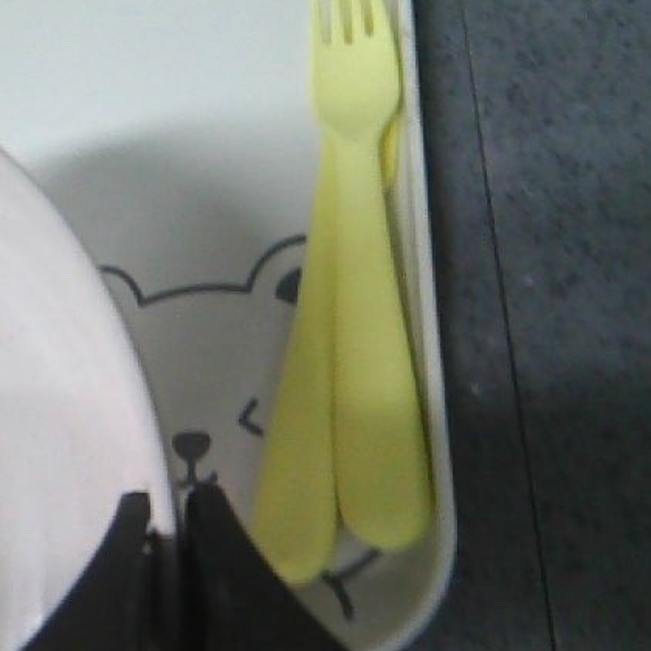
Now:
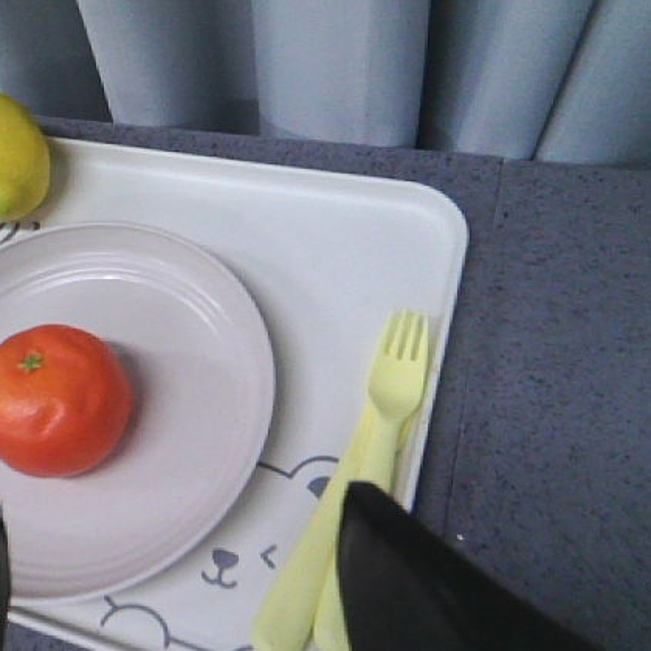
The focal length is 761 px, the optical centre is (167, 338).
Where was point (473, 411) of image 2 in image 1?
[491, 76]
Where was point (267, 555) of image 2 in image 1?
[248, 418]
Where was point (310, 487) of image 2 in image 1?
[280, 293]
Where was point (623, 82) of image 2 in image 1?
out of view
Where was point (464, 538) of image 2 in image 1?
[537, 275]
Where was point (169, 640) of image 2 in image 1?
hidden
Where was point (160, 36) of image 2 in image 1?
out of view
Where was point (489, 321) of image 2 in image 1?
out of view
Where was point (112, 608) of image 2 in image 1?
hidden
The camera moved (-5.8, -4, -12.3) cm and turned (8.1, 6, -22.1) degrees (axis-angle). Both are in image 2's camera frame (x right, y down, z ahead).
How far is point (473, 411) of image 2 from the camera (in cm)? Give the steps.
Match in image 1: (491, 76)
Lens distortion: small
Corrected for the turn = (491, 76) rotated by (-8.1, -6, 22.1) degrees = (444, 312)
Parallax in y = 312 − 411 = -99 px
Pixels from centre = 312 − 338 = -26 px
Depth = (focal length × move down − pixels from centre × move ahead) / parallax = (761 × (-4) − (-26) × (-12.3)) / (-99) = (-3044 − 319.8) / (-99) = -3363.8 / (-99) = 34.0 cm
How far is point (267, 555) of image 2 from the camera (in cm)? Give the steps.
Match in image 1: (248, 418)
Lens distortion: small
Corrected for the turn = (248, 418) rotated by (-8.1, -6, 22.1) degrees = (113, 536)
Parallax in x = 113 − 267 = -154 px
Pixels from centre = 113 − 167 = -54 px
Depth = (focal length × move right − pixels from centre × move ahead) / parallax = (761 × (-5.8) − (-54) × (-12.3)) / (-154) = (-4413.8 − 664.2) / (-154) = -5078 / (-154) = 33.0 cm
